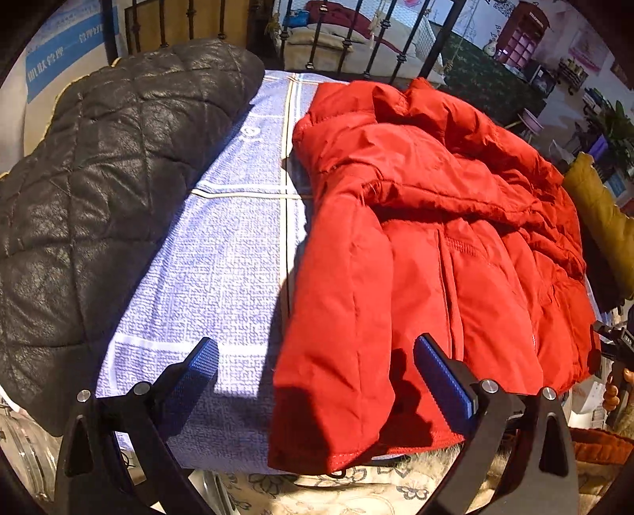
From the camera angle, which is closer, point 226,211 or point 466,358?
point 466,358

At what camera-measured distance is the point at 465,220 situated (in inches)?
8.14

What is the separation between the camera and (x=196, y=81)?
16.7 cm

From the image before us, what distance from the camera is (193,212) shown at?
0.207 metres

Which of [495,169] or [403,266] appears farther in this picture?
[495,169]

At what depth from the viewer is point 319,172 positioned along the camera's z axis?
0.665 feet

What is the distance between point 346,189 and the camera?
160mm

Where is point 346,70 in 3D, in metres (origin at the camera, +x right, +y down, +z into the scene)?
(0.171, -1.087, 1.020)

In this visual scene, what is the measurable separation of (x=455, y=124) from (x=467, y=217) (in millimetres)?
113

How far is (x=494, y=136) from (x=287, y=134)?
262 mm

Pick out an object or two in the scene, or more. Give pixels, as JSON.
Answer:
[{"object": "blue checked sheet", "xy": [222, 253]}]

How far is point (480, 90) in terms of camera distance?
5.569ft

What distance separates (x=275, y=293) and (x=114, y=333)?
14.3cm

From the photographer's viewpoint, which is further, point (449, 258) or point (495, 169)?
point (495, 169)

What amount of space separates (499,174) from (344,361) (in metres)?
0.308

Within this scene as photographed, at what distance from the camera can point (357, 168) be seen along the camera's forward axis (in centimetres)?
17.0

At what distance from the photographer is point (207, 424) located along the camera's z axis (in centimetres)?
13.0

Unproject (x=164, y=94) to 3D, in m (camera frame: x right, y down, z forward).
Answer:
(-0.133, -0.151, 0.141)
